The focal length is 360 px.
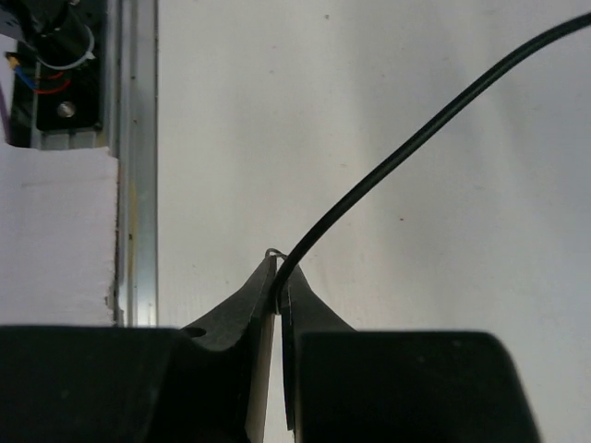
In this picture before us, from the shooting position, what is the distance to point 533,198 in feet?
1.287

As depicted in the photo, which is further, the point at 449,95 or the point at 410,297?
the point at 449,95

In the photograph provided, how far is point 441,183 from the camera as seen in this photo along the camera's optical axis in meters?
0.394

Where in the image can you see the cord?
(416, 148)

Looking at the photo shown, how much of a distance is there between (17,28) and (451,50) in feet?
1.522

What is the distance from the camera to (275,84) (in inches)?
16.49

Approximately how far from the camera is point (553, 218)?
1.272 feet

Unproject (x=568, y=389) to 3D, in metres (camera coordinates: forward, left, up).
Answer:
(0.346, -0.264, -0.157)

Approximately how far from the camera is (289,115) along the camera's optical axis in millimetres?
410

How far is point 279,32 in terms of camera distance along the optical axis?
1.432 feet

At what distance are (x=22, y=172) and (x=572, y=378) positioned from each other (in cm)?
60.3

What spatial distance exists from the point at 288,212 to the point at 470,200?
198mm

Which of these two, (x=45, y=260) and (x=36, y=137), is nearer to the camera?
(x=45, y=260)

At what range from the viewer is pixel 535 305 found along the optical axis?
36.5cm

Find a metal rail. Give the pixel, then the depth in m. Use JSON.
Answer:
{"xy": [138, 157], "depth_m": 0.395}

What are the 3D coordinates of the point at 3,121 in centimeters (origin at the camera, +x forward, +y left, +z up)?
(40.1, 32.8, 11.9)

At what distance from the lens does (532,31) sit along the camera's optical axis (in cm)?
44.6

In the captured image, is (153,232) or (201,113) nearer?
(153,232)

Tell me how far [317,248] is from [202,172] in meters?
0.148
